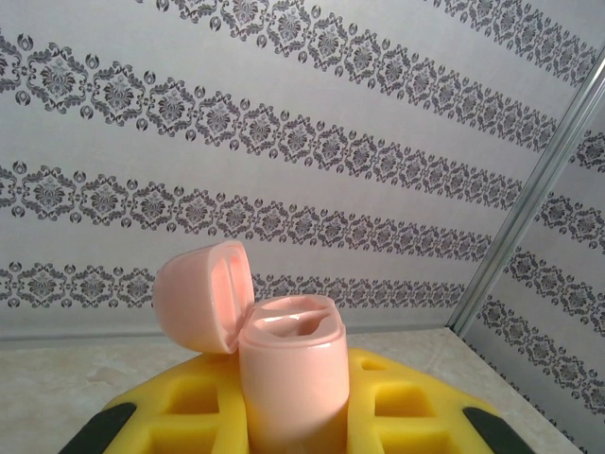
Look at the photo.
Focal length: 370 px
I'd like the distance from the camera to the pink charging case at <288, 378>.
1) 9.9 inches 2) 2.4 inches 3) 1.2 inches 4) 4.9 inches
2
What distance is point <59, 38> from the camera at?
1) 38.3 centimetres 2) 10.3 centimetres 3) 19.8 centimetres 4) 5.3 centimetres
1
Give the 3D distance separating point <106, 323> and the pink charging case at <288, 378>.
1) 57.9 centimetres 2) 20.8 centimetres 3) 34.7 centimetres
1
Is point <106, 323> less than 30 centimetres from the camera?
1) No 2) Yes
1
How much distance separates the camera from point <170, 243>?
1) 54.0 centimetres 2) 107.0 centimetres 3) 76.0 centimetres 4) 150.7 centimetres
1
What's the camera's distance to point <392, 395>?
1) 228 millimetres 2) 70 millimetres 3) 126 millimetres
2
